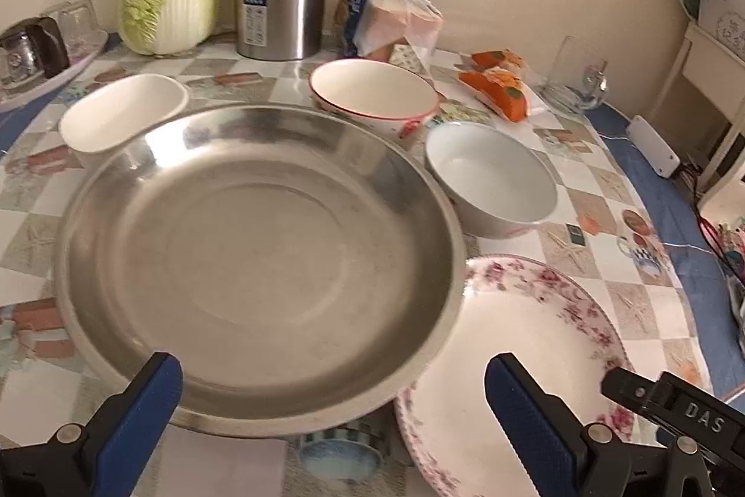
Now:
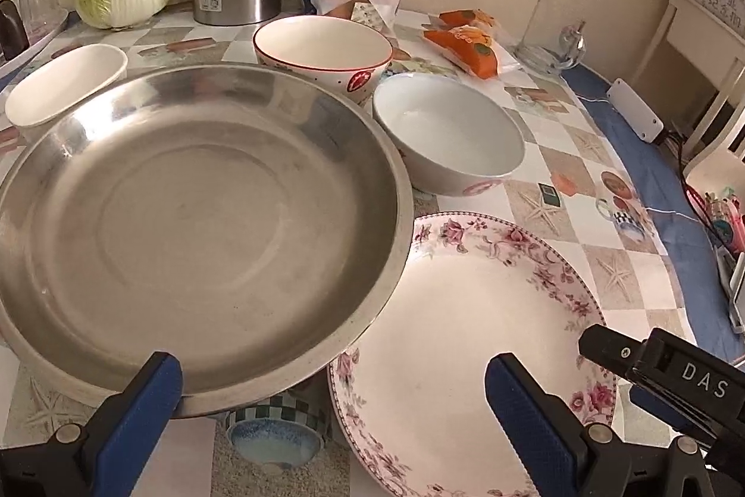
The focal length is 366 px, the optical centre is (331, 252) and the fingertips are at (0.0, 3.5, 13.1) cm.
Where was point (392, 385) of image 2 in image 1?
[443, 408]
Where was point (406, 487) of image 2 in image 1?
out of view
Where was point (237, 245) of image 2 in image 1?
[303, 281]
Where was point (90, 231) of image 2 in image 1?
[158, 259]
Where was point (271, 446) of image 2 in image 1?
[337, 464]
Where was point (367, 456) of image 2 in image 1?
[428, 470]
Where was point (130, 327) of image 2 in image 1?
[205, 353]
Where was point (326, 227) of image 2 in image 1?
[385, 267]
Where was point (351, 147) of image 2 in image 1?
[406, 193]
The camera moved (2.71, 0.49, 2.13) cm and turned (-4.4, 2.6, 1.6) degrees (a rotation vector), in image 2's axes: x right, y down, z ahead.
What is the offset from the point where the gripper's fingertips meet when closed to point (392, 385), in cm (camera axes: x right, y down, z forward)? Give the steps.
Match in image 1: (443, 408)
Lens distortion: too large to triangulate
Depth ≈ 17.8 cm
Right of the camera ≈ 3.1 cm
Down from the camera ≈ 6.9 cm
From the fingertips = (right, down, depth) − fingertips = (3.1, 6.9, 17.8) − (0.0, 3.5, 13.1) = (3.1, 3.4, 4.7) cm
Between the fingers? no
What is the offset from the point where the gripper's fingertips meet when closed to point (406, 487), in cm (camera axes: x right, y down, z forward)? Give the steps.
Match in image 1: out of view, so can't triangulate
Depth ≈ 13.6 cm
Right of the camera ≈ 3.3 cm
Down from the camera ≈ 10.5 cm
From the fingertips = (right, down, depth) − fingertips = (3.3, 10.5, 13.6) − (0.0, 3.5, 13.1) = (3.3, 7.0, 0.5) cm
Between the fingers? no
